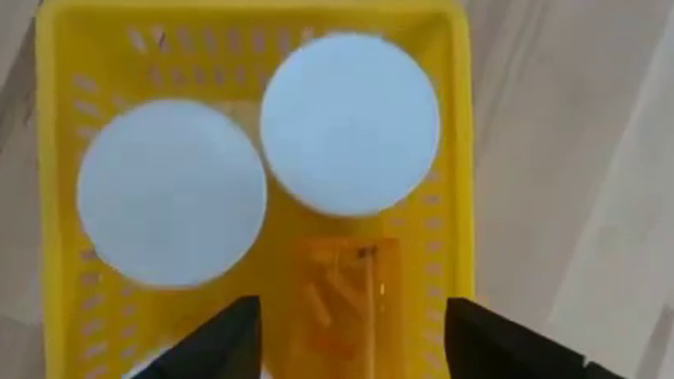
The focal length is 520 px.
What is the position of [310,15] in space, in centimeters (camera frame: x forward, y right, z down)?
(14.5, -0.7, -4.7)

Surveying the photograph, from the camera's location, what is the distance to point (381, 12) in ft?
0.480

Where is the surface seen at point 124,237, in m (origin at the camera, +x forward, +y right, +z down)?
(0.120, -0.050, 0.011)

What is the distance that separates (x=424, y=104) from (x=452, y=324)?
58 millimetres

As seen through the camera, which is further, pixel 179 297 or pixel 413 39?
pixel 179 297

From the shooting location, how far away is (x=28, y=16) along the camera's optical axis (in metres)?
0.186

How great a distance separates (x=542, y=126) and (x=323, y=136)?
118 mm

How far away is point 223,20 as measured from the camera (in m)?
0.143

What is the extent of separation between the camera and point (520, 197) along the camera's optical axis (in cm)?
20.8

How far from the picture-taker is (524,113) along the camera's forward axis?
0.210 m

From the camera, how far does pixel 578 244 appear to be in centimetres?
21.0

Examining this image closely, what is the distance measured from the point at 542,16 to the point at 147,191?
0.555ft

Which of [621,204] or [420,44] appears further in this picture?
[621,204]

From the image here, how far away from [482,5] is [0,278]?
0.207m

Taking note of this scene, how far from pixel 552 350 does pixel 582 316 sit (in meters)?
0.147

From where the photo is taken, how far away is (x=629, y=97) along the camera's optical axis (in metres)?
0.217

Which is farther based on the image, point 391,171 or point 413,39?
point 413,39

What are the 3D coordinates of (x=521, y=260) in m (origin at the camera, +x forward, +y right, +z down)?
(0.207, 0.072, 0.028)

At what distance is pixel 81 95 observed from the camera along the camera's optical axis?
0.136 m

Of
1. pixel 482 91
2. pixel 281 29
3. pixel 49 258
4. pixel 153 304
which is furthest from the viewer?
pixel 482 91

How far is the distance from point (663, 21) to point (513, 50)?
0.211 ft

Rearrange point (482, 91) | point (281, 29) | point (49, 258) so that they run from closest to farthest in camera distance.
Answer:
point (49, 258) < point (281, 29) < point (482, 91)

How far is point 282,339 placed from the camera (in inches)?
7.38
